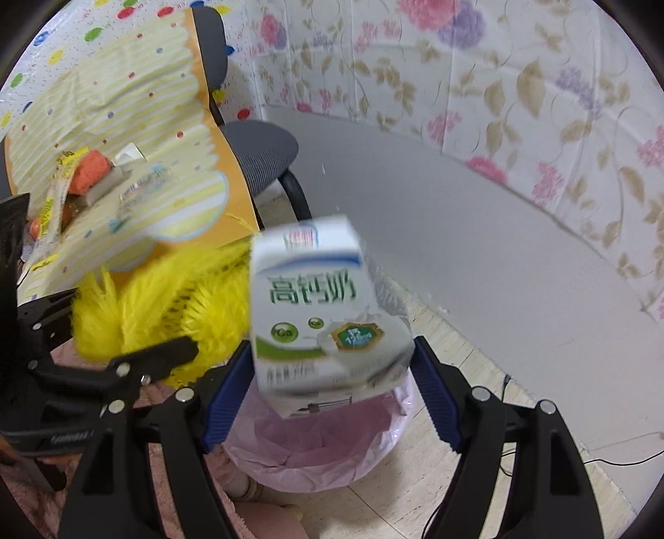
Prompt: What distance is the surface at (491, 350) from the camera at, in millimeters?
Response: ~521 millimeters

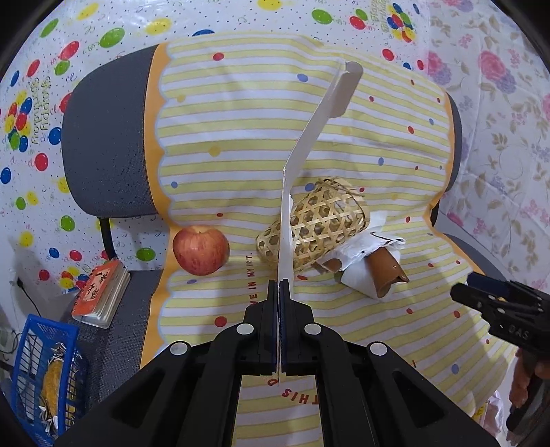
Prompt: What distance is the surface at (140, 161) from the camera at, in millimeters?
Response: ~235 millimeters

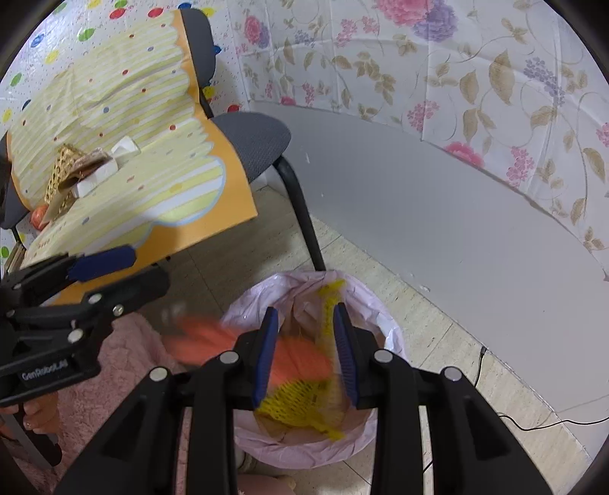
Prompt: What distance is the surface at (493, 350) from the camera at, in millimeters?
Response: ~437 millimeters

